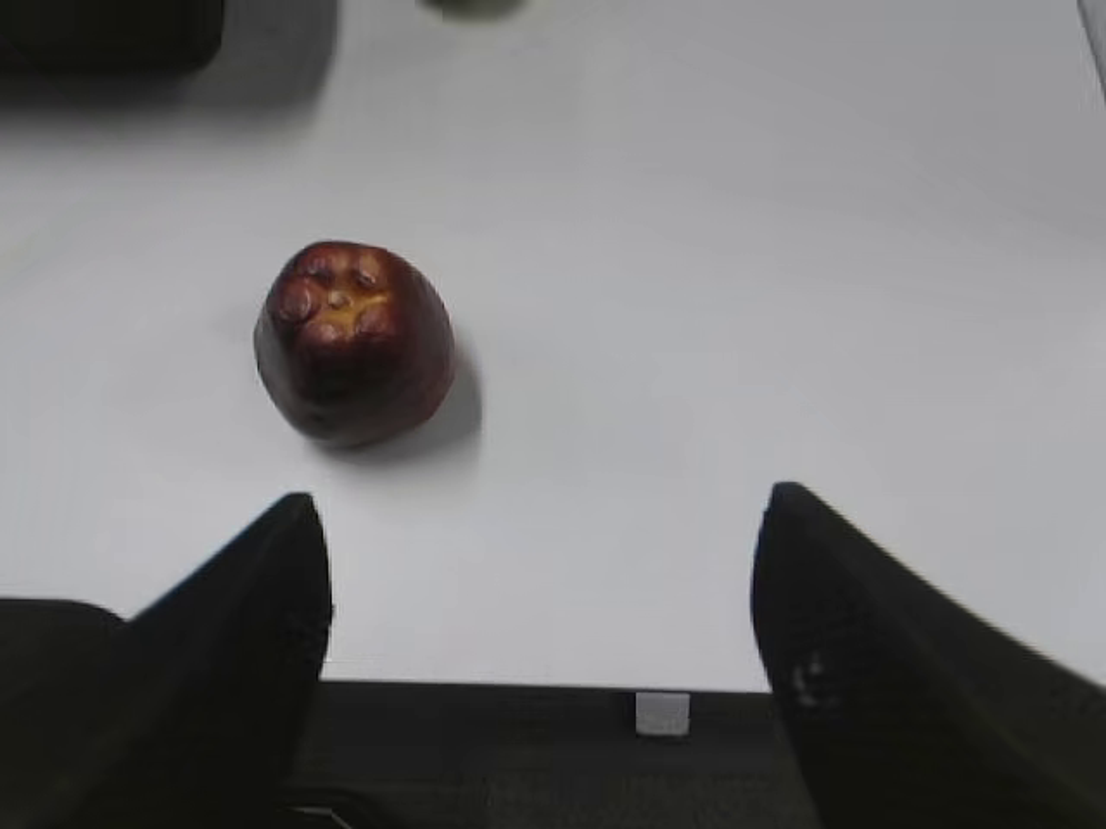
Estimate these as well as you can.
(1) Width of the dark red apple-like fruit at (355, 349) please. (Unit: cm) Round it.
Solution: 7
